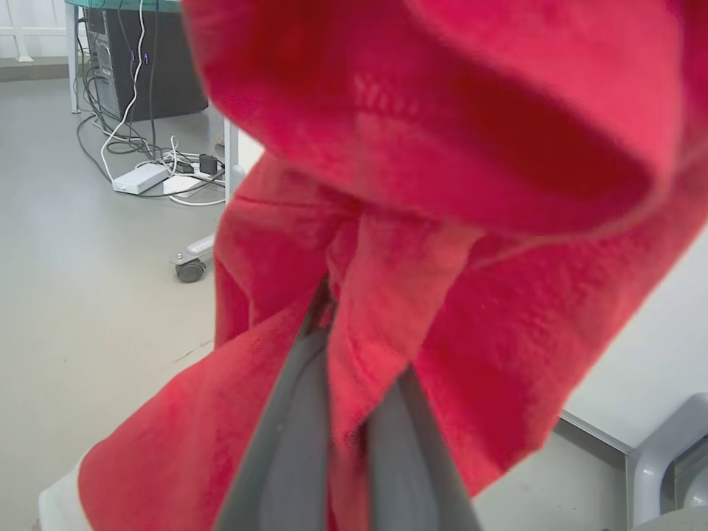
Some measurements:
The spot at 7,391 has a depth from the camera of 57 centimeters.
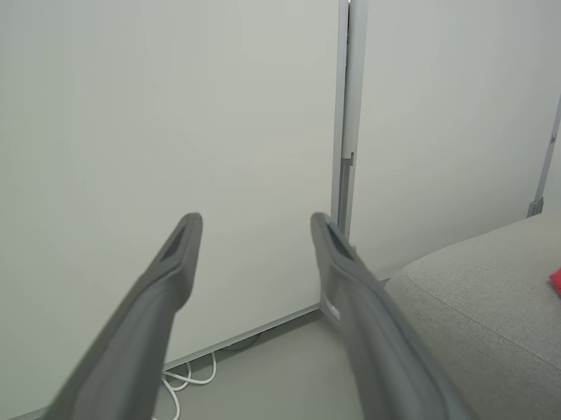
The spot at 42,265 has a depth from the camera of 46 centimeters.
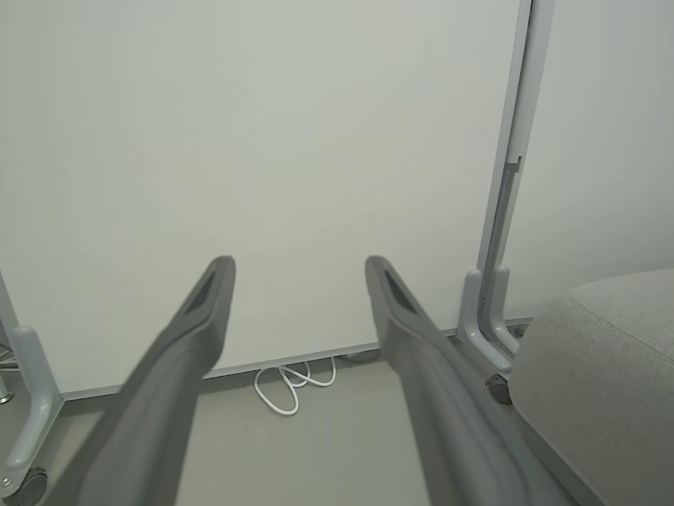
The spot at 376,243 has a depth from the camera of 74 centimeters.
